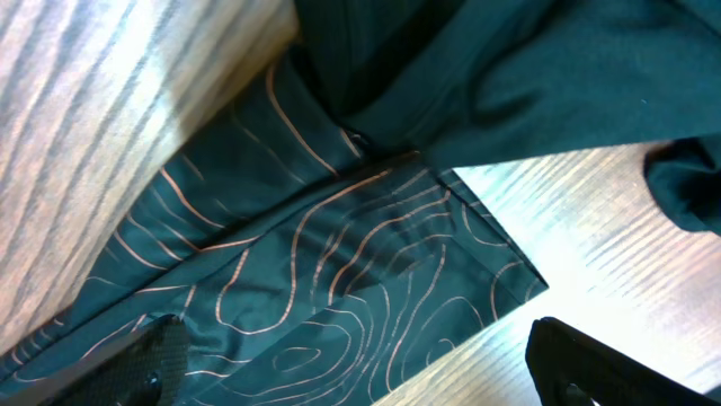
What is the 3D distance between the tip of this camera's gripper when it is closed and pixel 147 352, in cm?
4.8

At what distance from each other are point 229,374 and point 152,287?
7.6 cm

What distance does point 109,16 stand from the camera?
0.130 m

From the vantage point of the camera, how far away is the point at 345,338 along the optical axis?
0.741ft

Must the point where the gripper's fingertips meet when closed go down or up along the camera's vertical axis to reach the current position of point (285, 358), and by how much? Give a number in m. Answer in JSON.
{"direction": "down", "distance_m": 0.062}

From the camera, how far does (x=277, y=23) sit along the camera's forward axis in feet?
0.457

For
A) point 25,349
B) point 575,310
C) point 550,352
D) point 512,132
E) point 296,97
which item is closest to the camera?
point 550,352

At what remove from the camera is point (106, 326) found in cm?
17.9

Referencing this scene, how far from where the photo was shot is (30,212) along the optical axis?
16.0 cm

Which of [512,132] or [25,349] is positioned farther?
[25,349]

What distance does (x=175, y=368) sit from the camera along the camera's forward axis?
89 millimetres

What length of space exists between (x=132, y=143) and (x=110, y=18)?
0.156 feet

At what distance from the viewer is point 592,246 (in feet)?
0.735

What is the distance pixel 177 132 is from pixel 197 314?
9.1cm

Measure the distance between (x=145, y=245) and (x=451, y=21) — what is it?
158mm

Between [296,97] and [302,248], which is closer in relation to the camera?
[296,97]

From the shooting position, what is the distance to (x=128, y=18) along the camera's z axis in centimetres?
13.1

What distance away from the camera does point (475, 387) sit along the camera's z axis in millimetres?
279

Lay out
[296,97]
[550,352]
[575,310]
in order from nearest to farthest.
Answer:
[550,352]
[296,97]
[575,310]

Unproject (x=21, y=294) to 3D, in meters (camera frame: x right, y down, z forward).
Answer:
(-0.166, 0.046, 0.180)

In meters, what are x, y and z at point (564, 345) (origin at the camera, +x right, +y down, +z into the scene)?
(0.045, 0.032, 0.079)

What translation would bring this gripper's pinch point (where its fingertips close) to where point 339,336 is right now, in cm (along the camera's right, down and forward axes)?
(-1.1, 4.8, 12.9)

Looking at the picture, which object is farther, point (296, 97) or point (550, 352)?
point (296, 97)

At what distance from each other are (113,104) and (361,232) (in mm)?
114

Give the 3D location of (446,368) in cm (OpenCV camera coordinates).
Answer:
(6.4, 11.9, 26.1)

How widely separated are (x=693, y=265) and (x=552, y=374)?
24.7cm

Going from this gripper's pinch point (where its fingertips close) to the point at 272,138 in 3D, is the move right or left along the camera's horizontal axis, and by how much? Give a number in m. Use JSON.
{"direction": "left", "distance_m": 0.032}
